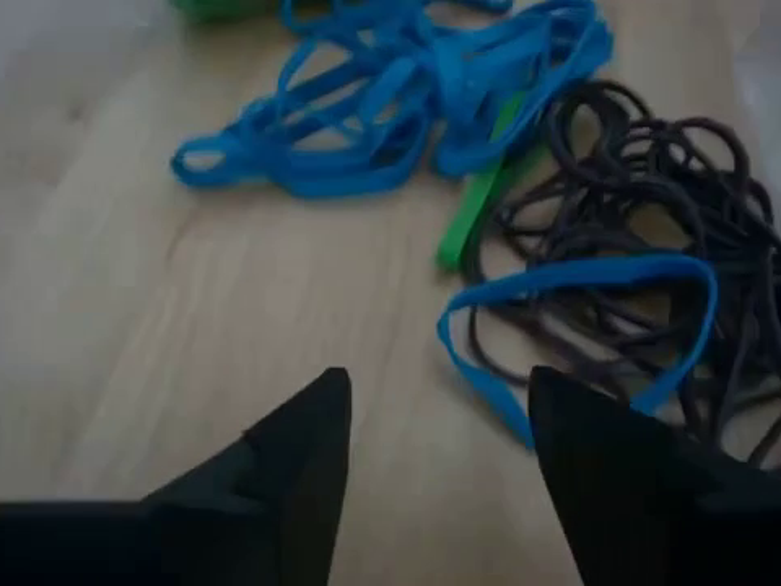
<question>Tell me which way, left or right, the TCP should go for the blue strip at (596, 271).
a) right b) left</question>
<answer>a</answer>
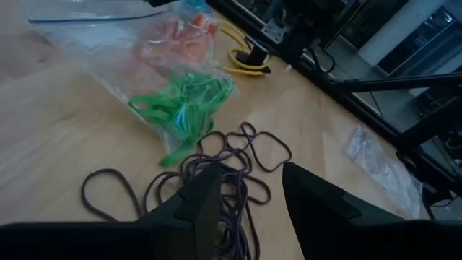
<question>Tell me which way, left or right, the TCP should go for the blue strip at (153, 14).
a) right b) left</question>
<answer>b</answer>
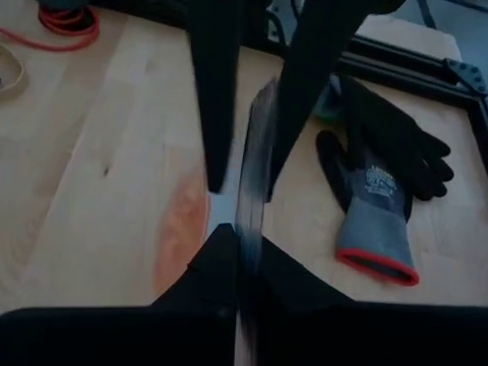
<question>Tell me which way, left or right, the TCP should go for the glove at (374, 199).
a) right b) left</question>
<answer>a</answer>
